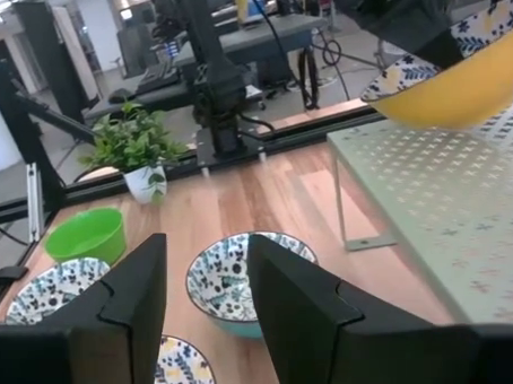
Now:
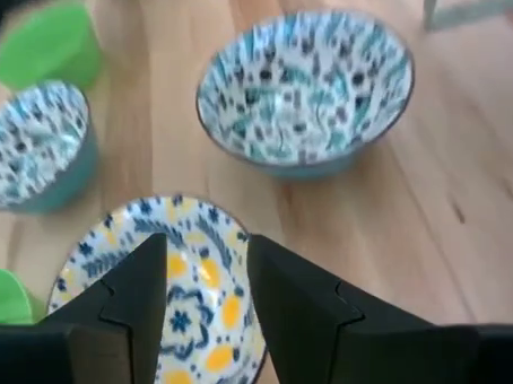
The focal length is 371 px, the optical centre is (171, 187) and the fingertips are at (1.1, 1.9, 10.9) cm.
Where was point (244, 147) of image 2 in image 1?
[217, 314]
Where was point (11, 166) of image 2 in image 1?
[42, 315]
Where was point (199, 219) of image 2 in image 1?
[177, 356]
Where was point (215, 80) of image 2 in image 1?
[200, 266]
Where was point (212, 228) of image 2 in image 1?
[185, 362]
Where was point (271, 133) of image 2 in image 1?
[238, 308]
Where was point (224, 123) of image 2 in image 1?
[204, 296]
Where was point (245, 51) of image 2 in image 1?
[222, 251]
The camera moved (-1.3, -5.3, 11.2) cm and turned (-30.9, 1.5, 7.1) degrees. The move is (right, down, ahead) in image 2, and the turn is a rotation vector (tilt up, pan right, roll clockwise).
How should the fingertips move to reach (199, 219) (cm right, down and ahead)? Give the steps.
In image 1: (177, 356)
Lens distortion: small
Corrected for the turn = (177, 356) rotated by (30.9, -1.5, -7.1) degrees = (174, 145)
Parallax in y = 145 − 219 = -74 px
Pixels from centre = 145 − 187 = -42 px
Depth = (focal length × move down − pixels from centre × move ahead) ÷ parallax = (371 × (-5.3) − (-42) × 11.2) ÷ (-74) = (-1966.3 − (-470.4)) ÷ (-74) = -1495.9 ÷ (-74) = 20.2 cm
Right of the camera = (x − centre x) × depth ÷ focal length = (199 − 171) × 20.2 ÷ 371 = 1.5 cm
Down from the camera = (y − centre y) × depth ÷ focal length = (219 − 187) × 20.2 ÷ 371 = 1.7 cm
Offset = (right, down, depth) − fingertips = (1.5, 1.7, 20.2) − (1.1, 1.9, 10.9) = (0.4, -0.2, 9.3) cm
Would closing now pinch that exact spot? no
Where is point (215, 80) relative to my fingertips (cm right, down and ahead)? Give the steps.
In image 1: (200, 266)
Lens distortion: small
Corrected for the turn = (200, 266) rotated by (30.9, -1.5, -7.1) degrees = (188, 57)
Parallax in x = 188 − 215 = -27 px
Pixels from centre = 188 − 171 = 17 px
Depth = (focal length × move right − pixels from centre × move ahead) ÷ parallax = (371 × (-1.3) − 17 × 11.2) ÷ (-27) = (-482.3 − 190.4) ÷ (-27) = -672.7 ÷ (-27) = 24.9 cm
Right of the camera = (x − centre x) × depth ÷ focal length = (215 − 171) × 24.9 ÷ 371 = 3.0 cm
Down from the camera = (y − centre y) × depth ÷ focal length = (80 − 187) × 24.9 ÷ 371 = -7.2 cm
Offset = (right, down, depth) − fingertips = (3.0, -7.2, 24.9) − (1.1, 1.9, 10.9) = (1.9, -9.1, 14.0) cm
Would closing now pinch that exact spot? no
